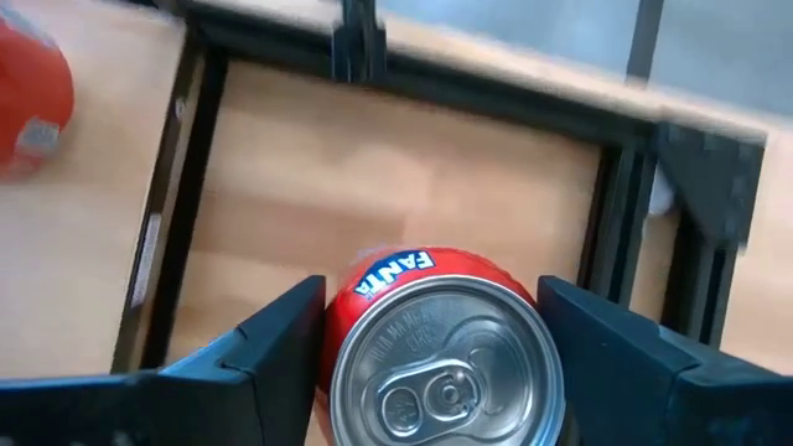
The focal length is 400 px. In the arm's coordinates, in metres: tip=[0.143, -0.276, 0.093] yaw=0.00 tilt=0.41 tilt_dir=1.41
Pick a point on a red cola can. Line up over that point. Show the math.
Red cola can: at (441, 366)
Where the gripper would land: (443, 293)
Offset right in the picture: about -0.004 m
Offset up in the picture: about -0.015 m
Picture right, in the arm's axes = (cos(yaw), sin(yaw)) = (cos(0.00), sin(0.00)) = (1.000, 0.000)
Picture up, in the arm's axes = (-sin(yaw), cos(yaw)) = (0.000, 1.000)
Move = offset right * picture right + offset up * picture up = -0.004 * (1.000, 0.000) + (-0.015) * (0.000, 1.000) = (-0.004, -0.015) m
New position = tip + move = (0.143, -0.276) + (-0.004, -0.015) = (0.139, -0.291) m
Length of the move = sqrt((-0.004)^2 + (-0.015)^2) = 0.016 m
Lined up to begin with (within 0.02 m)? 0.016 < 0.02, so yes
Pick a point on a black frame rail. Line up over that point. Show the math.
Black frame rail: at (709, 161)
Where the gripper would land: (443, 293)
Offset right in the picture: about 0.157 m
Offset up in the picture: about 0.057 m
Picture right, in the arm's axes = (cos(yaw), sin(yaw)) = (cos(0.00), sin(0.00)) = (1.000, 0.000)
Picture up, in the arm's axes = (-sin(yaw), cos(yaw)) = (0.000, 1.000)
Move = offset right * picture right + offset up * picture up = 0.157 * (1.000, 0.000) + 0.057 * (0.000, 1.000) = (0.157, 0.057) m
New position = tip + move = (0.143, -0.276) + (0.157, 0.057) = (0.300, -0.219) m
Length of the move = sqrt(0.157^2 + 0.057^2) = 0.167 m
Lined up to begin with (within 0.02 m)? 0.167 >= 0.02, so no
